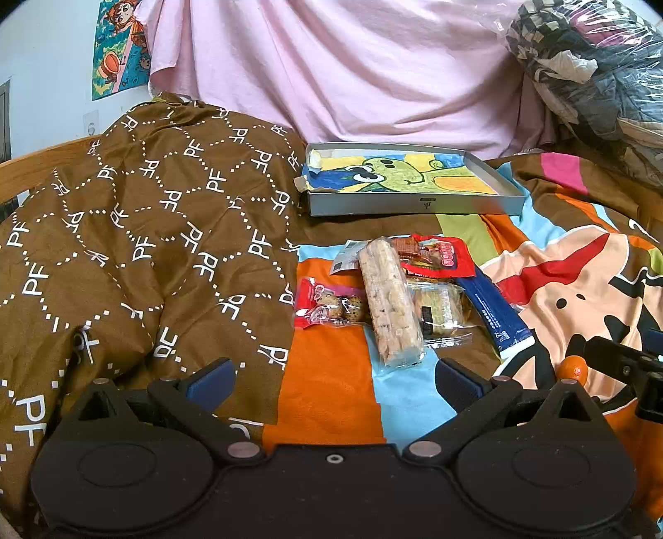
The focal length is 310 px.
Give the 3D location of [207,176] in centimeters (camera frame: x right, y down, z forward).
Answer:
(-17.4, -14.8, 37.6)

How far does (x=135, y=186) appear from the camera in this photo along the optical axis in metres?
0.33

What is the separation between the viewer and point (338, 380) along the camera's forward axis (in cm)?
22.7

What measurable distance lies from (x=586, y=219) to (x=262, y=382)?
49.8 cm

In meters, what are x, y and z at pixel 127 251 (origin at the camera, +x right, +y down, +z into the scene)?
(-0.219, -0.036, 0.272)

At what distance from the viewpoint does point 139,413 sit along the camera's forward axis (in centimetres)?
7.5

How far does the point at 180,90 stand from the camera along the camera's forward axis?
20.80 inches

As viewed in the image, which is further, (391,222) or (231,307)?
(391,222)

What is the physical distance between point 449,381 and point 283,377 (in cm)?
13.3

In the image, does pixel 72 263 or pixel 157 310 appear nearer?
pixel 72 263

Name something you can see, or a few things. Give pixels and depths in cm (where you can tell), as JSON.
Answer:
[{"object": "creased pink sheet", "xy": [352, 74], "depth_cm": 53.6}, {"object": "brown quilt", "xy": [124, 231], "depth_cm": 28.5}, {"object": "bed rail", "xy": [37, 157]}, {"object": "snack packets", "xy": [389, 302], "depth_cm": 26.6}]

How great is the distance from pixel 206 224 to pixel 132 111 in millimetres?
279

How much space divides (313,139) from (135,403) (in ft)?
1.96

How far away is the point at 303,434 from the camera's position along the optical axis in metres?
0.18

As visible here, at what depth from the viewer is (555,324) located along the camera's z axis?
0.28 meters

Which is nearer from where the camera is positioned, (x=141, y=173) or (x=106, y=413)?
(x=106, y=413)

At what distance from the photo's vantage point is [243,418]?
186 mm

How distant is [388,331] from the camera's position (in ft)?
0.83
